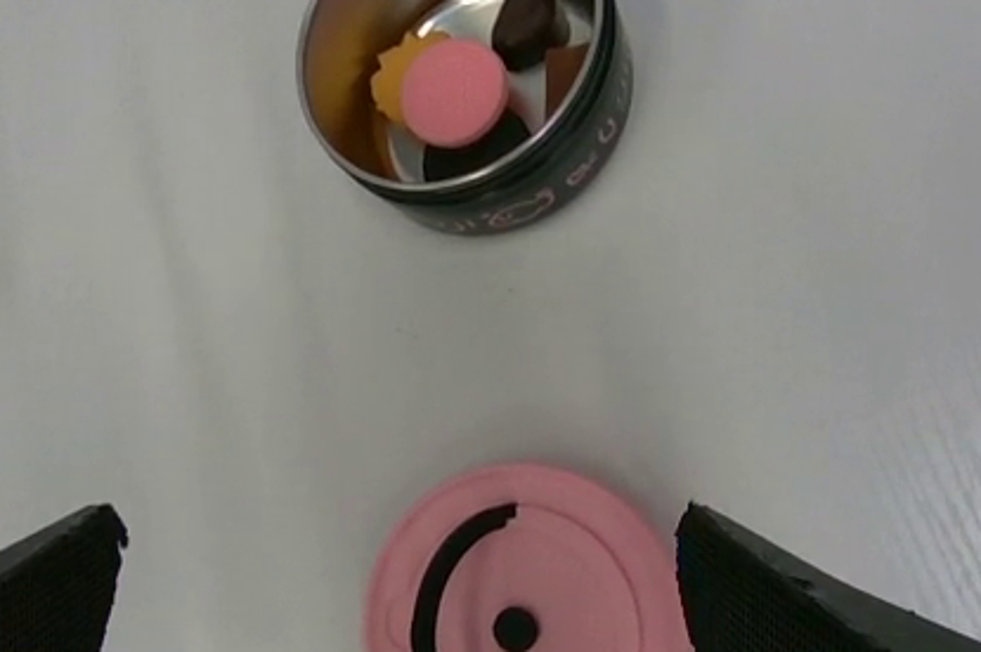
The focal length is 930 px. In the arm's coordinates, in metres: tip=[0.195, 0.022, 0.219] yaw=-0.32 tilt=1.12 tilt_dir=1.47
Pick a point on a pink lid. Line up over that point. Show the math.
Pink lid: pixel (530, 634)
Going straight down, the gripper lands at: (624, 548)
Error right in the image ≈ -0.034 m
Error up in the image ≈ -0.030 m
Image right, in the arm's axes = (cos(yaw), sin(yaw)) = (cos(-0.32), sin(-0.32)) = (0.949, -0.315)
Image up, in the arm's axes = (-sin(yaw), cos(yaw)) = (0.315, 0.949)
Move = error right × image right + error up × image up = -0.034 × (0.949, -0.315) + (-0.030) × (0.315, 0.949) = (-0.042, -0.018) m
Target = tip + move = (0.195, 0.022) + (-0.042, -0.018) = (0.153, 0.004) m
Distance to move = √((-0.042)² + (-0.018)²) = 0.046 m
Lined up already (within 0.02 m)? 0.046 ≥ 0.02, so no
